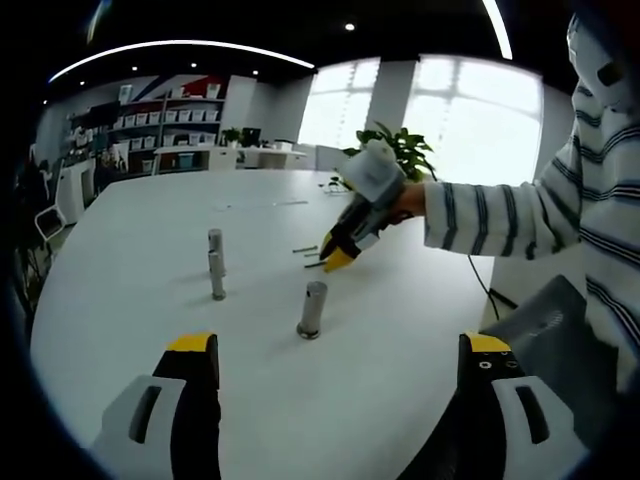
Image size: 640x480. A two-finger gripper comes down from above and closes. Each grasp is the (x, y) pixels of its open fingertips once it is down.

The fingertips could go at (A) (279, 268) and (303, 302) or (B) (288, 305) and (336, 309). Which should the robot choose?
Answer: B

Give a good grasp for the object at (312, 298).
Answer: [[289, 315], [332, 302]]

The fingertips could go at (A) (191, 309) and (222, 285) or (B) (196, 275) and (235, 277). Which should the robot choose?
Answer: B

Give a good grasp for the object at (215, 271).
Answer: [[195, 277], [236, 272]]

